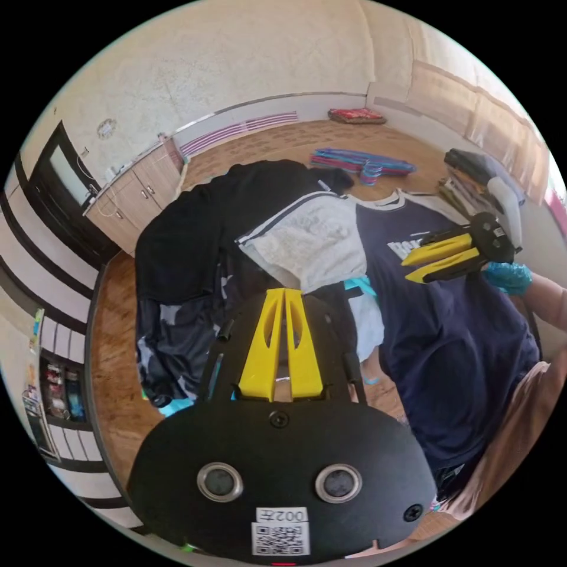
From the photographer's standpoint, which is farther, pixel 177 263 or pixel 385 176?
pixel 385 176

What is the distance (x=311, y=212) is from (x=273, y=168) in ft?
0.819

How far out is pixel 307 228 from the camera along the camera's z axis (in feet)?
1.141

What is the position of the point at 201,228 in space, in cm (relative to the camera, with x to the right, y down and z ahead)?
(-23.2, -16.3, 40.3)

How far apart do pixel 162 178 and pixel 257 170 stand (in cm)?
138.4

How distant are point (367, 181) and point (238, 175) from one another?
0.487 meters

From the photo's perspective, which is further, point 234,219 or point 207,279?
point 234,219

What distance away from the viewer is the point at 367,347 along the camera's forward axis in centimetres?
28.9

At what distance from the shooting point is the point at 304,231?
0.346m

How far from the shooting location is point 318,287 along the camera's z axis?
28.9 centimetres

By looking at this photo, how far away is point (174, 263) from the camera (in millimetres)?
359

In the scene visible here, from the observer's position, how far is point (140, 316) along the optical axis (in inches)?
11.46

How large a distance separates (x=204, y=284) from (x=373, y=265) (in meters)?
0.336

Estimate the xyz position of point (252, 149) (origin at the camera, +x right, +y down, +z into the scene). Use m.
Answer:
(-0.256, -1.047, 0.989)

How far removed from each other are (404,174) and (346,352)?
3.033 feet

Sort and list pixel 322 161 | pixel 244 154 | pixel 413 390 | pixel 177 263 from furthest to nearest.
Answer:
pixel 244 154 → pixel 322 161 → pixel 177 263 → pixel 413 390

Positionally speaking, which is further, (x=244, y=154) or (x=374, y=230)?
(x=244, y=154)

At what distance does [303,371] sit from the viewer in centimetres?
6.7

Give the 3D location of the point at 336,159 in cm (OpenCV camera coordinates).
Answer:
(22.8, -58.1, 59.9)

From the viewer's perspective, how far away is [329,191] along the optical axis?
44.3 centimetres

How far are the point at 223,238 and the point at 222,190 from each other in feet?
0.719

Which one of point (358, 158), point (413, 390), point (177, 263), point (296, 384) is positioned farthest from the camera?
point (358, 158)

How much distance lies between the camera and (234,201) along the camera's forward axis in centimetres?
43.5
